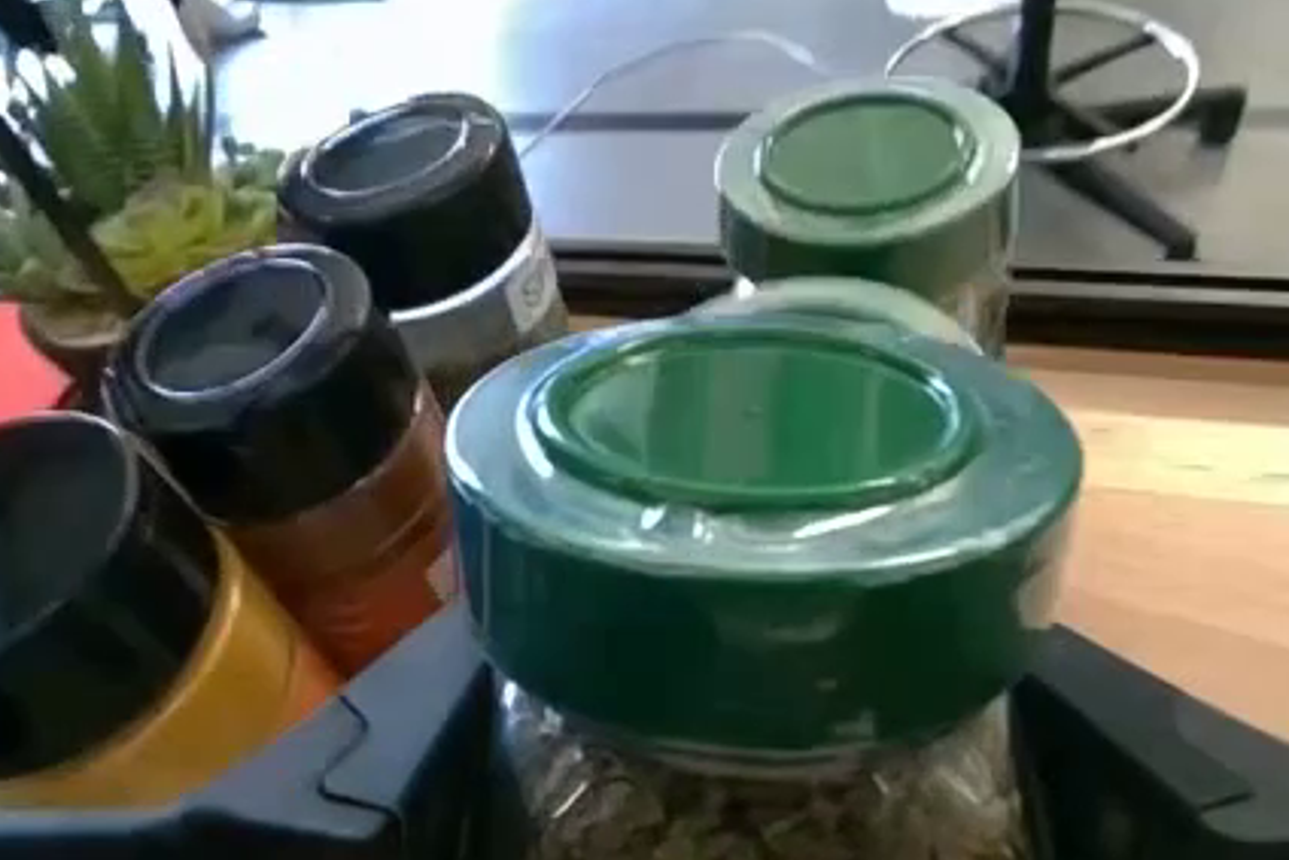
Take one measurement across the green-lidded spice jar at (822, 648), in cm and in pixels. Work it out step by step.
True size ≈ 3.8 cm
Edge pixels: (484, 648), (1029, 648)
Size in pixels = 1029 − 484 = 545 px
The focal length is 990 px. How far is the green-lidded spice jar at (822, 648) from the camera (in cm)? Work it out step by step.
Depth = focal length × true size ÷ size in pixels = 990 × 3.8 ÷ 545 = 6.9 cm
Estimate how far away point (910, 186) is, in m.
0.141
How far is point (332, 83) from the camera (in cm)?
249.9
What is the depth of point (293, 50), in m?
2.706
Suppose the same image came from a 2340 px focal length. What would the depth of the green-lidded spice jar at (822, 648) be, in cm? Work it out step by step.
Depth = focal length × true size ÷ size in pixels = 2340 × 3.8 ÷ 545 = 16.3 cm
